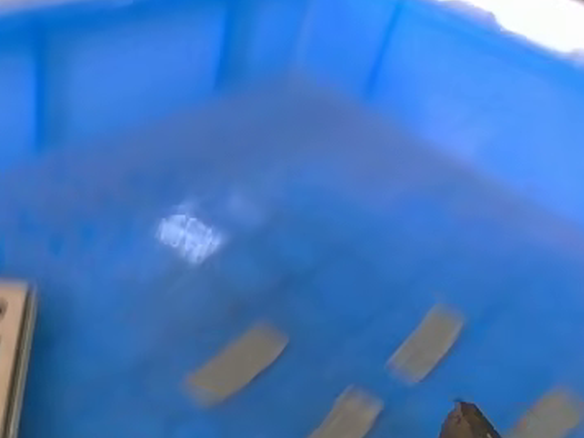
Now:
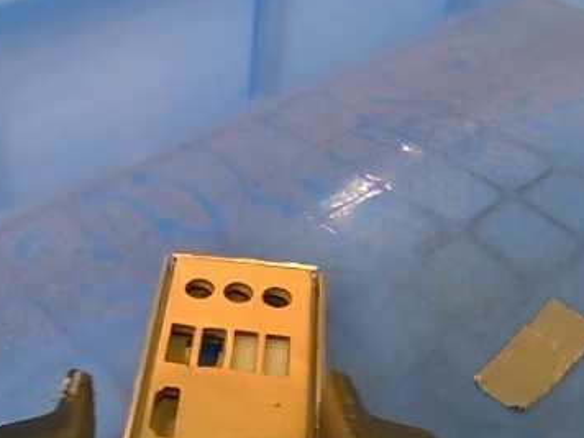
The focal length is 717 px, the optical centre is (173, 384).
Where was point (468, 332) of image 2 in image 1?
[187, 345]
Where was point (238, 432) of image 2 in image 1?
out of view
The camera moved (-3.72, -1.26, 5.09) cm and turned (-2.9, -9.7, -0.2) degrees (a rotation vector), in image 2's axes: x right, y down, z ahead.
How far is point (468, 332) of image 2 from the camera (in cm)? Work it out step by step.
Same point in image 1: (187, 345)
Lens distortion: small
Corrected for the turn = (187, 345) rotated by (2.9, 9.7, 0.2) degrees = (311, 308)
Disparity in x = 311 - 468 = -157 px
Pixels from centre = 311 - 173 = 138 px
Depth = (focal length * move right - pixels from centre * move ahead) / disparity = (717 * (-3.72) - 138 * 5.09) / (-157) = (-2667.24 - 702.42) / (-157) = -3369.66 / (-157) = 21.5 cm
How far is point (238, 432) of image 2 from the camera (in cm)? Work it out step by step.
Same point in image 1: out of view, so can't triangulate
Depth ~ 17.2 cm
